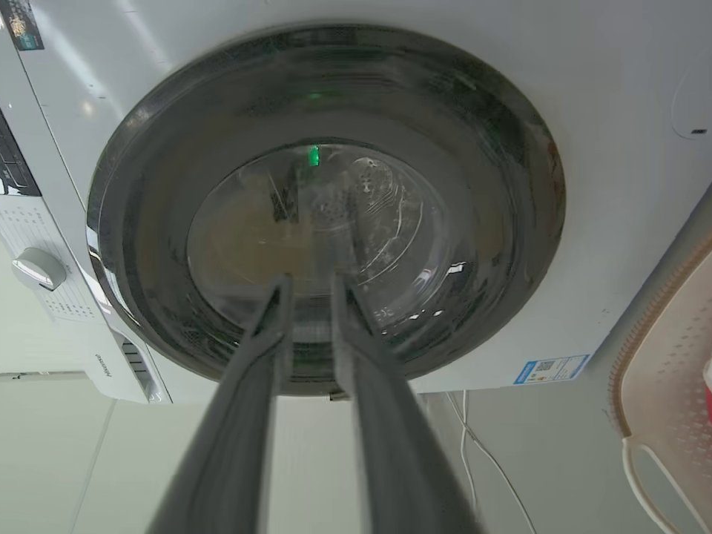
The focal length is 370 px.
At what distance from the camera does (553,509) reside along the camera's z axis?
772 mm

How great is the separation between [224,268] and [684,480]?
0.568 metres

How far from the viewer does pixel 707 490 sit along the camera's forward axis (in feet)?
1.370

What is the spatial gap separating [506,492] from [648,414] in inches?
24.81

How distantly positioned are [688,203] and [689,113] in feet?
0.414

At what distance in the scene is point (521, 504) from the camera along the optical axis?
89.1cm

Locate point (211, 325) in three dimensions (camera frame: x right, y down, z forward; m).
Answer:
(-0.182, 0.074, 0.443)

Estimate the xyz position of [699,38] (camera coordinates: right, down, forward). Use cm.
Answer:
(29.3, -19.5, 33.1)

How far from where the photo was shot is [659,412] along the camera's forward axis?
0.448 m

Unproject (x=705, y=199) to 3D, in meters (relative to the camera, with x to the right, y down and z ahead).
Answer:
(0.395, -0.077, 0.451)

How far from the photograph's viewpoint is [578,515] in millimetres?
703

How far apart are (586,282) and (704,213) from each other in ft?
0.462

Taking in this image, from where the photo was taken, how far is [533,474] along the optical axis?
0.841 meters

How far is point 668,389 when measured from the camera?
0.437 metres

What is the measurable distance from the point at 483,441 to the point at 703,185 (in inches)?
33.47

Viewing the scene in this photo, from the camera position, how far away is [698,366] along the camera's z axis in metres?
0.422

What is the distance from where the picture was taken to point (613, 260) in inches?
19.48

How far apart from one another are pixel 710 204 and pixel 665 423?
0.251m
